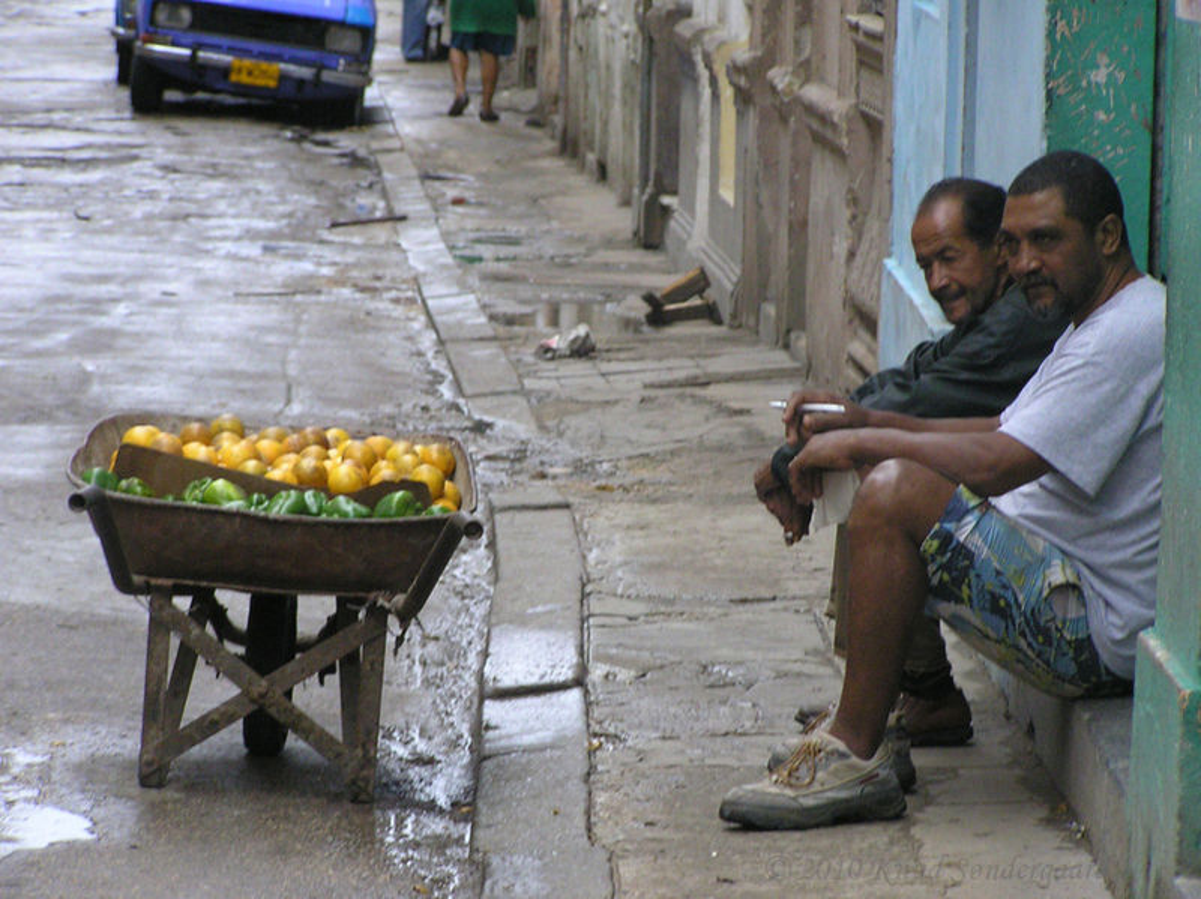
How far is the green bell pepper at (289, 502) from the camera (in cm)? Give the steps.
Opposite edges: (264, 510), (308, 510)
Real size: about 9.4 cm
Size in pixels = 308 - 264 = 44 px
Focal length: about 3900 px
Distance = focal length * real size / size in pixels = 3900 * 9.4 / 44 = 833.2 cm
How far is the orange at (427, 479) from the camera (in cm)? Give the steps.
Opposite edges: (413, 468), (442, 495)
Real size: about 9.3 cm
Size in pixels = sqrt((442 - 413)^2 + (495 - 468)^2) = 40 px
Distance = focal length * real size / size in pixels = 3900 * 9.3 / 40 = 906.8 cm
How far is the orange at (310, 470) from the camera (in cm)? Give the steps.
Opposite edges: (292, 472), (327, 472)
Real size: about 8.2 cm
Size in pixels = 327 - 292 = 35 px
Distance = focal length * real size / size in pixels = 3900 * 8.2 / 35 = 913.7 cm
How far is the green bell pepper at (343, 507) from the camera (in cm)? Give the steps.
Opposite edges: (322, 509), (370, 510)
Real size: about 10.4 cm
Size in pixels = sqrt((370 - 322)^2 + (510 - 509)^2) = 48 px
Distance = focal length * real size / size in pixels = 3900 * 10.4 / 48 = 845.0 cm
